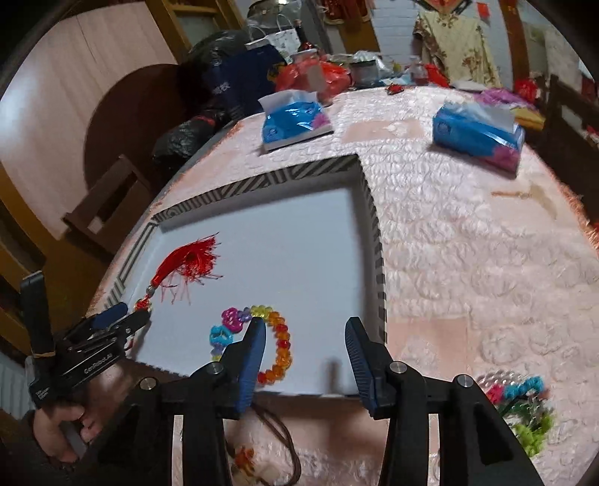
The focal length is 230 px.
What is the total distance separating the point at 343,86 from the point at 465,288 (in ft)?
2.21

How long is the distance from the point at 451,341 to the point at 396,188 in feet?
0.56

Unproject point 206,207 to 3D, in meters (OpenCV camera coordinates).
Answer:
(-0.132, -0.081, 0.294)

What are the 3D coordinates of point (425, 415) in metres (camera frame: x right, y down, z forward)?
(0.036, 0.043, 0.049)

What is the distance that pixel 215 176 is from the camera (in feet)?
1.34

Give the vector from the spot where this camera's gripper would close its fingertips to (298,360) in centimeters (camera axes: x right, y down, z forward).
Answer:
(-0.3, 3.0, 2.2)

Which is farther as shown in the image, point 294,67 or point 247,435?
point 294,67

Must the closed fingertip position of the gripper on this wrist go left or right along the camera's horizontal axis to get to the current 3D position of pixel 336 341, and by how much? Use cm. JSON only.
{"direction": "right", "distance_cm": 2.3}

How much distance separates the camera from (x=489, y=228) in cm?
16.0

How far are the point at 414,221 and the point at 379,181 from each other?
0.08 metres

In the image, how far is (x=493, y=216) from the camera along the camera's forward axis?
0.17 meters

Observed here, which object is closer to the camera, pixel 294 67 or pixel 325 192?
pixel 325 192

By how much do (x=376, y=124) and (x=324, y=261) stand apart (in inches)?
12.62

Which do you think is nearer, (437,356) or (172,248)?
(437,356)

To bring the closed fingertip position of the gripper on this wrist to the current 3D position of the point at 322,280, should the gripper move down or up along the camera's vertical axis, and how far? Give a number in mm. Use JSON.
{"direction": "up", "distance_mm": 24}

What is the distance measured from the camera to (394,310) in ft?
0.50

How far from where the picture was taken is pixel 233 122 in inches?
29.93

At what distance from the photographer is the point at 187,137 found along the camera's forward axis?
0.73m

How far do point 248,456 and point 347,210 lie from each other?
23.1cm

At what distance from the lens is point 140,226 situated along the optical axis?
16.58 inches

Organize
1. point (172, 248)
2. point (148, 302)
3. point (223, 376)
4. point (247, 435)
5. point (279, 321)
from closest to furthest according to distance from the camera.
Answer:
point (223, 376) < point (247, 435) < point (279, 321) < point (148, 302) < point (172, 248)

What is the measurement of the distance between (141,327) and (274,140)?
37.5 cm

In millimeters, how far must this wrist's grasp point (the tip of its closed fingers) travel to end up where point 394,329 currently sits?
64

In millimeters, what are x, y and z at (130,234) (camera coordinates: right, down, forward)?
(-394, -71, 423)

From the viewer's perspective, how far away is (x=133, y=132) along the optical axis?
72.6 cm

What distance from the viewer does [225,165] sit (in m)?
0.43

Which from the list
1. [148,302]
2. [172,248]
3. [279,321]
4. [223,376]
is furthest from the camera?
[172,248]
